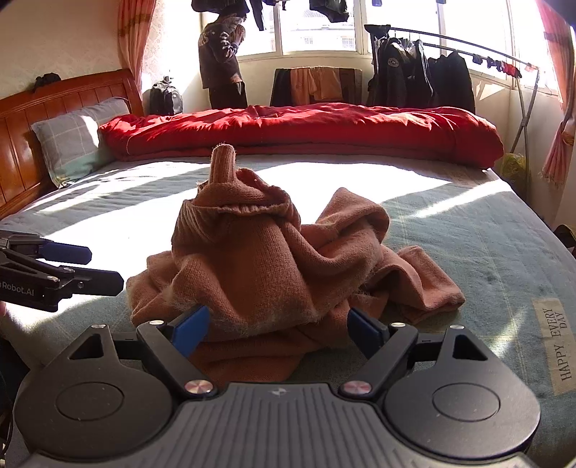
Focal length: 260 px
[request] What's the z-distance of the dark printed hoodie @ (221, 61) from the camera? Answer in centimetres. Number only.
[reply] 143.2
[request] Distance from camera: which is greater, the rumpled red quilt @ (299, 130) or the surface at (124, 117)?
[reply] surface at (124, 117)
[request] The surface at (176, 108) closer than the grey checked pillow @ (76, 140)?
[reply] nope
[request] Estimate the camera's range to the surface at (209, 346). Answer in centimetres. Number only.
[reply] 18.2
